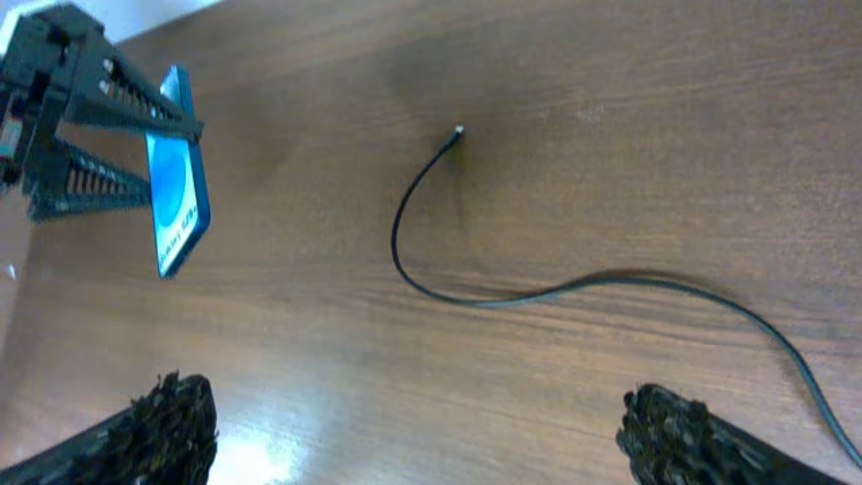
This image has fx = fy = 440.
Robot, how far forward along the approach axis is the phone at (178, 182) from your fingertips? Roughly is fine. About 217 millimetres
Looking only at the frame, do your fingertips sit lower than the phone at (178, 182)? Yes
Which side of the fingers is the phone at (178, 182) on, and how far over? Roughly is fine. Left 173 millimetres
